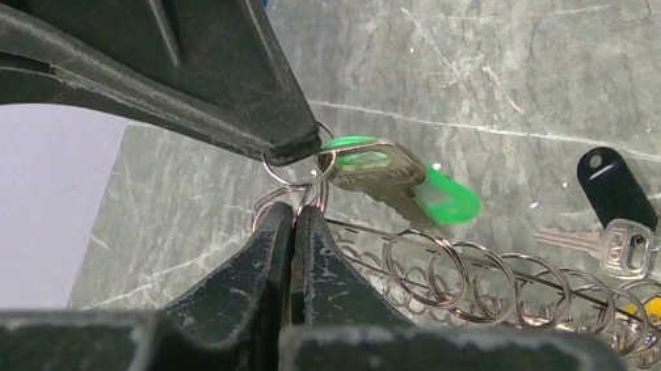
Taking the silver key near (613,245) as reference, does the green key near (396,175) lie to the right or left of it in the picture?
left
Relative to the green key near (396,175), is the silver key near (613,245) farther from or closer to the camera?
farther
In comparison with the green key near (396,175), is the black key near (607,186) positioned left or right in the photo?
right
